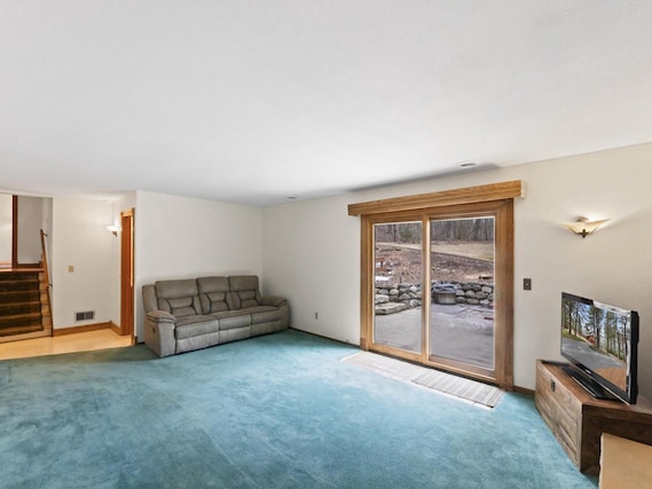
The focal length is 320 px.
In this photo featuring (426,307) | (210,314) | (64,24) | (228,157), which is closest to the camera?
(64,24)

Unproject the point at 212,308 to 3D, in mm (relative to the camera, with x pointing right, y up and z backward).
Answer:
(-1994, -1126, -5611)

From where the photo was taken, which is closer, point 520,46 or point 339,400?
point 520,46

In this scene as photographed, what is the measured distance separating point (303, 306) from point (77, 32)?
5.04 meters

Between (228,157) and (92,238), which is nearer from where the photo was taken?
(228,157)

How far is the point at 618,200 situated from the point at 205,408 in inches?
168

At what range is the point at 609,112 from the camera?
84.9 inches

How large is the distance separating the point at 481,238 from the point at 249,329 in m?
3.86

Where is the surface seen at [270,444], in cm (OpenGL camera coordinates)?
(-42, -154, -245)

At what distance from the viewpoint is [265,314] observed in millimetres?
5663

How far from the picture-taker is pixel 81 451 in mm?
2363

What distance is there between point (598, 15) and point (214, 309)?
571cm

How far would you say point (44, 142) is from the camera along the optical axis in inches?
113

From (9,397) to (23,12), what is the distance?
371 cm

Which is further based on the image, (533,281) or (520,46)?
(533,281)

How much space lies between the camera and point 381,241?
4861 millimetres

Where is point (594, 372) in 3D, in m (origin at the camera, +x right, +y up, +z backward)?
(2.10, -1.01, -2.47)

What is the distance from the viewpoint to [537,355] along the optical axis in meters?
3.27

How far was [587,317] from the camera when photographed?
2606 millimetres

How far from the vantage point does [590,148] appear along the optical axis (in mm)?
2884

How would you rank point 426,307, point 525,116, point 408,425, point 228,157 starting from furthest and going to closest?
point 426,307, point 228,157, point 408,425, point 525,116

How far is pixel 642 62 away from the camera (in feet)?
5.17

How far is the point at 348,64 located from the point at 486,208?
2724 millimetres
